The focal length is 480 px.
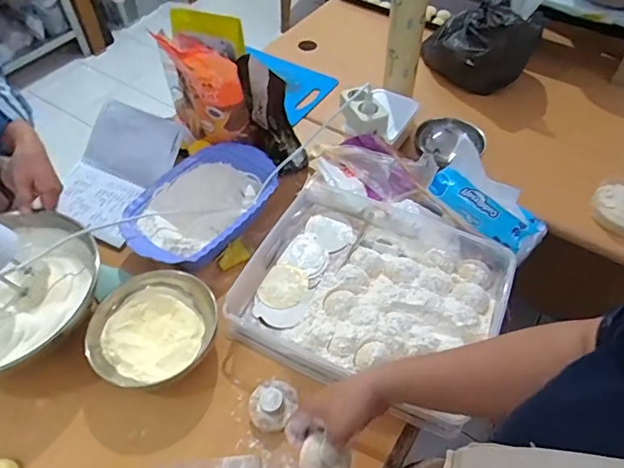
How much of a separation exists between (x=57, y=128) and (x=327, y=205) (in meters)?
1.804

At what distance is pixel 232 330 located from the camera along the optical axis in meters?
0.703

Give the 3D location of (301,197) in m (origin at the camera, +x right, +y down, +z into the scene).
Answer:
(-0.018, -0.063, 0.830)

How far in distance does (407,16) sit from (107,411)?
786 millimetres

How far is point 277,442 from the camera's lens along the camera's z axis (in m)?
0.615

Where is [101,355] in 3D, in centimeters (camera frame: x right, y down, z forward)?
(-28.3, 16.3, 65.9)

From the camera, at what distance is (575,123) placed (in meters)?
1.022

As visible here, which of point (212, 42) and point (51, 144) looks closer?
point (212, 42)

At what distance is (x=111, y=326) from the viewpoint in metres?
0.682

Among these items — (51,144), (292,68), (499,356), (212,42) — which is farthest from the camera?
(51,144)

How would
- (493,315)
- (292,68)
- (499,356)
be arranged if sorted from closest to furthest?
(499,356), (493,315), (292,68)

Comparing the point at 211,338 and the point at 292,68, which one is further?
the point at 292,68

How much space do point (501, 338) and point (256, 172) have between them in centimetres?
53.8

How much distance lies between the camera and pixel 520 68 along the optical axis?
3.430ft

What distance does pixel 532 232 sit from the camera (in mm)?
711

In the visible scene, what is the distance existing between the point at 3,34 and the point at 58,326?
2085 mm

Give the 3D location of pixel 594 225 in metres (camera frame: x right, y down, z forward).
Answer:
(0.486, -0.015, 0.796)

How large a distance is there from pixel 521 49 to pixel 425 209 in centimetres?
47.1

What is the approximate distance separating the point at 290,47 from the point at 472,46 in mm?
452

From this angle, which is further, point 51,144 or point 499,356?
point 51,144

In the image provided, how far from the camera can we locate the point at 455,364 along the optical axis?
465 mm

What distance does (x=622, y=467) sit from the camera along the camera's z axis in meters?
0.206

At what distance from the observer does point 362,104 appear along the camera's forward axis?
0.843 metres
